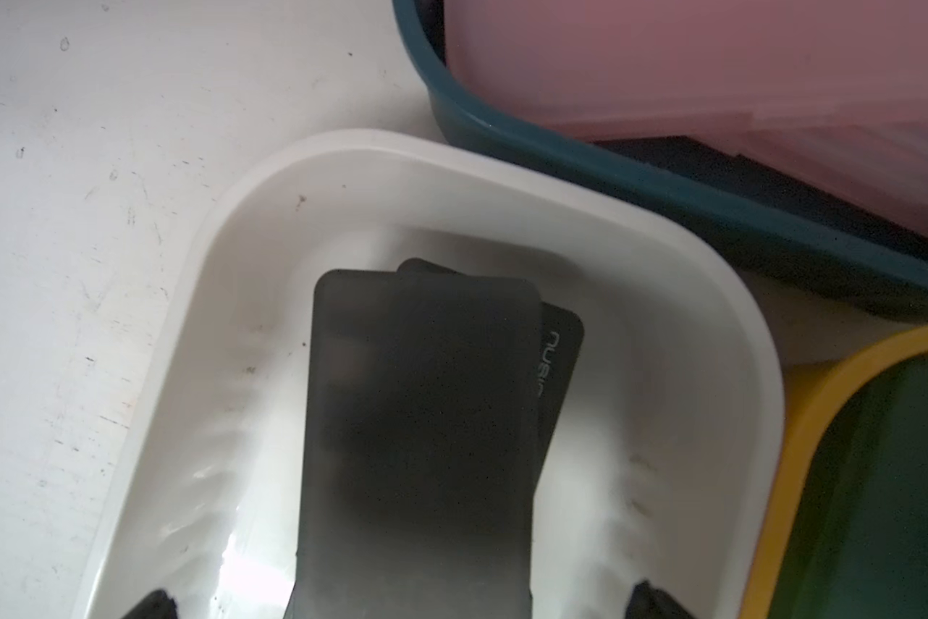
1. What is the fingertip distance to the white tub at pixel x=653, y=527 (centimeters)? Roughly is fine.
10 centimeters.
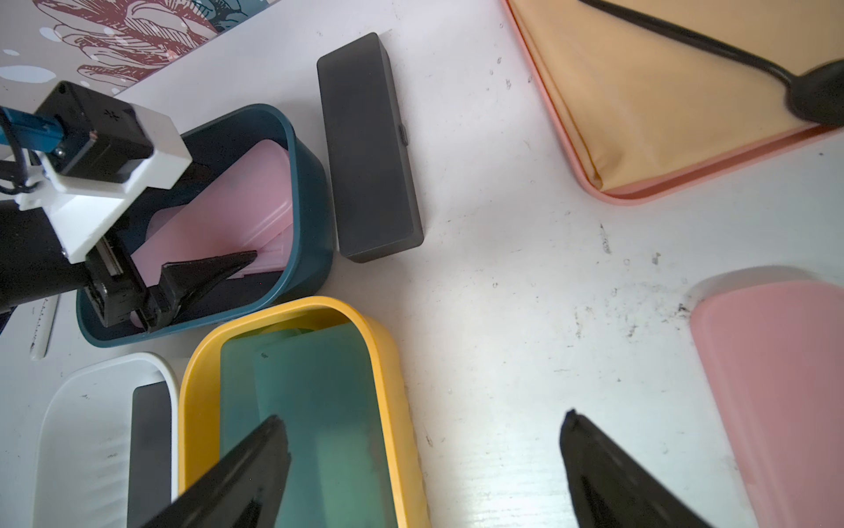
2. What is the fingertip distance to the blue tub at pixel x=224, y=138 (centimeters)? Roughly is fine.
31 centimeters.
